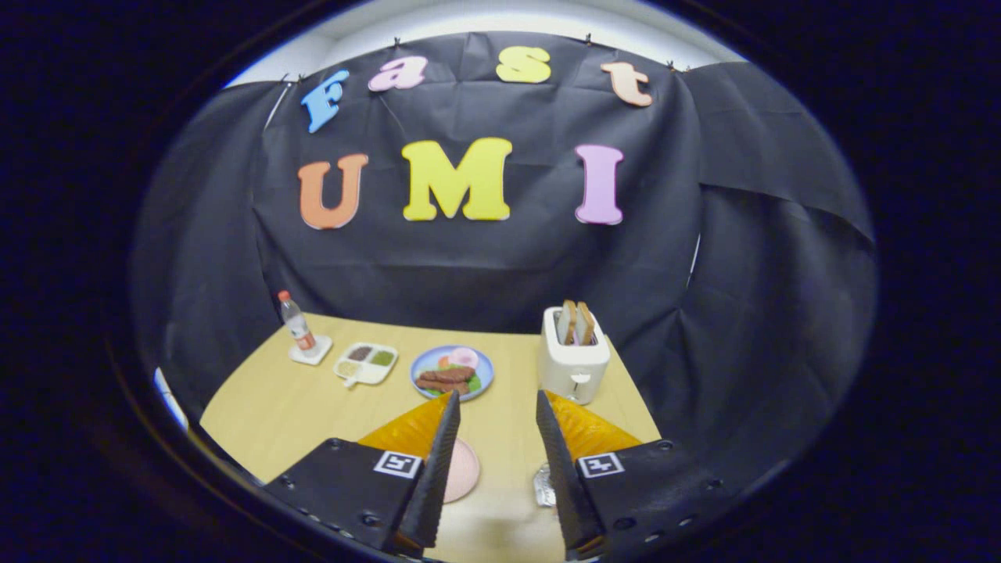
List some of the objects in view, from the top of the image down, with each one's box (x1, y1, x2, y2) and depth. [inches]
- colorful foam letter: [402, 138, 512, 221]; 27.3 in
- colorful foam letter: [575, 145, 624, 224]; 28.8 in
- colorful foam letter: [298, 153, 368, 229]; 26.9 in
- bread slice: [557, 299, 577, 346]; 20.7 in
- bread slice: [576, 302, 595, 346]; 20.2 in
- white toaster: [538, 307, 610, 404]; 17.0 in
- white divided sauce dish: [333, 342, 399, 388]; 21.9 in
- blue plate: [411, 345, 493, 401]; 23.8 in
- brown meat: [418, 366, 475, 383]; 21.4 in

